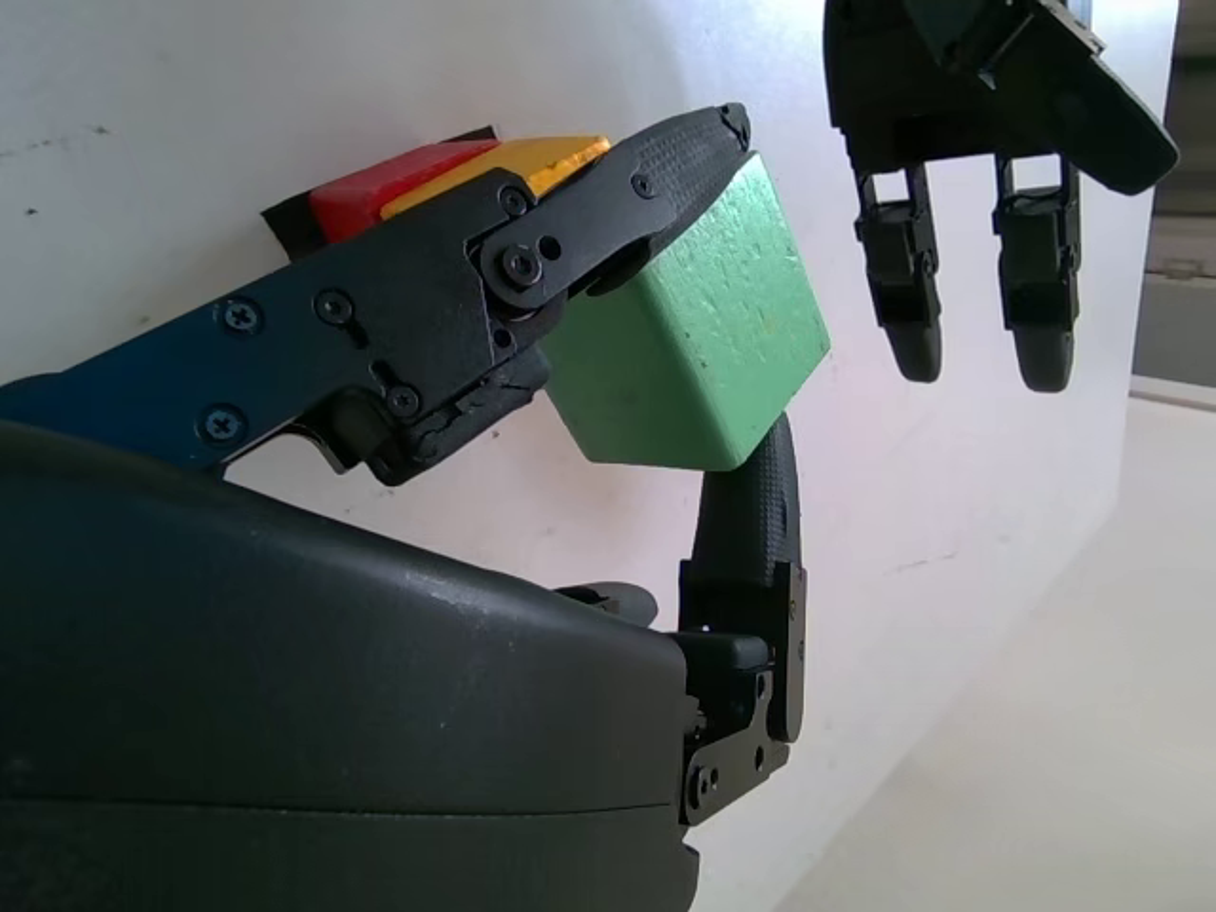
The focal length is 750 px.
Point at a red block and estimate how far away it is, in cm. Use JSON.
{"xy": [348, 204], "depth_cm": 21.2}
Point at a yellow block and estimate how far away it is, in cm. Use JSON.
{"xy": [546, 160], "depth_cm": 18.0}
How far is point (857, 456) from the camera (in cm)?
48.1
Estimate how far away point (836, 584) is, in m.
0.507
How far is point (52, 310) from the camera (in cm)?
20.1
